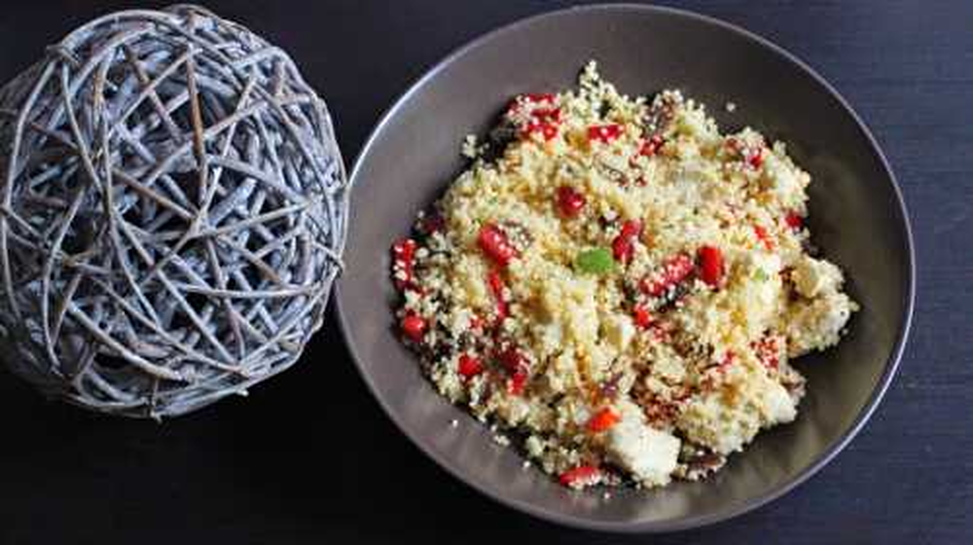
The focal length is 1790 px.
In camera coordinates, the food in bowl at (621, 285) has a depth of 66.4 centimetres.
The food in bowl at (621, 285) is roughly 17.0 centimetres across.
